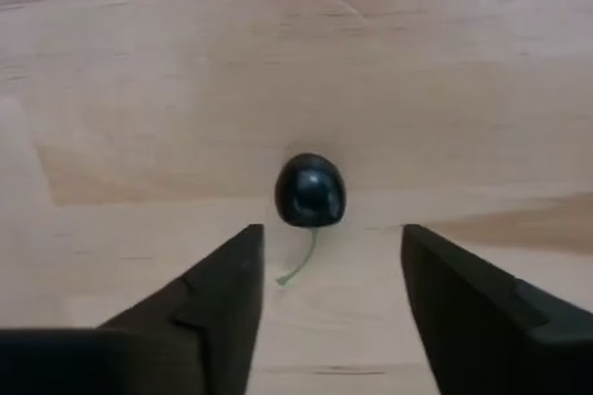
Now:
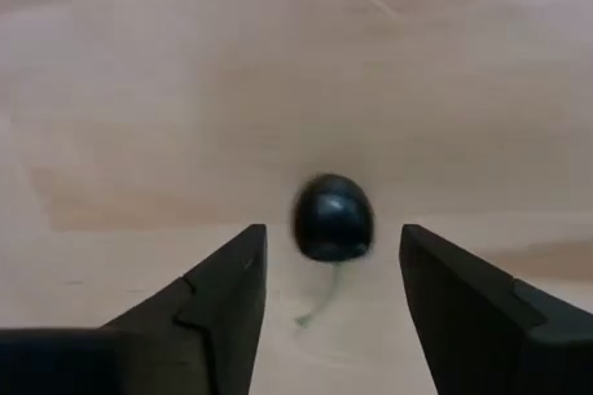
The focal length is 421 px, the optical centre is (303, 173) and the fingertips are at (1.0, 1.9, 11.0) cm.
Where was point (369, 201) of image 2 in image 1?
[342, 177]
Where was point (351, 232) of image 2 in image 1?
[327, 203]
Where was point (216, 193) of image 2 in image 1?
[209, 171]
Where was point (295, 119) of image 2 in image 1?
[278, 106]
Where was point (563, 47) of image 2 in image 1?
[502, 52]
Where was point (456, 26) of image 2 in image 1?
[415, 32]
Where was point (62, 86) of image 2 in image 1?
[67, 72]
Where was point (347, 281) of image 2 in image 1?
[324, 244]
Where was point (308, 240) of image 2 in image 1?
[290, 209]
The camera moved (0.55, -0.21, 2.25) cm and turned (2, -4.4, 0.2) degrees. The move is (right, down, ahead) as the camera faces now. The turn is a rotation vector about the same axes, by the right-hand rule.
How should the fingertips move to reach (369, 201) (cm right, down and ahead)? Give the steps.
In image 1: (342, 177)
Lens distortion: small
With the camera's turn undone = (342, 177) rotated by (-2, 4.4, -0.2) degrees = (375, 192)
Parallax in y = 192 − 201 = -9 px, too small to triangulate
Estimated depth ≈ 13.6 cm
Right of the camera = (x − centre x) × depth ÷ focal length = (369 − 303) × 13.6 ÷ 421 = 2.1 cm
Down from the camera = (y − centre y) × depth ÷ focal length = (201 − 173) × 13.6 ÷ 421 = 0.9 cm
From the fingertips = (right, down, depth) − fingertips = (2.1, 0.9, 13.6) − (1.0, 1.9, 11.0) = (1.1, -1.0, 2.6) cm
Would closing now pinch that exact spot? no
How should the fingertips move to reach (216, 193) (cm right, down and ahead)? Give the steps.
In image 1: (209, 171)
Lens distortion: small
With the camera's turn undone = (209, 171) rotated by (-2, 4.4, -0.2) degrees = (242, 186)
Parallax in x = 242 − 216 = 26 px
Pixels from centre = 242 − 303 = -61 px
Depth = (focal length × move right − pixels from centre × move ahead) ÷ parallax = (421 × 0.55 − (-61) × 2.25) ÷ 26 = (231.55 − (-137.25)) ÷ 26 = 368.8 ÷ 26 = 14.2 cm
Right of the camera = (x − centre x) × depth ÷ focal length = (216 − 303) × 14.2 ÷ 421 = -2.9 cm
Down from the camera = (y − centre y) × depth ÷ focal length = (193 − 173) × 14.2 ÷ 421 = 0.7 cm
From the fingertips = (right, down, depth) − fingertips = (-2.9, 0.7, 14.2) − (1.0, 1.9, 11.0) = (-3.9, -1.2, 3.2) cm
Would closing now pinch that exact spot? no
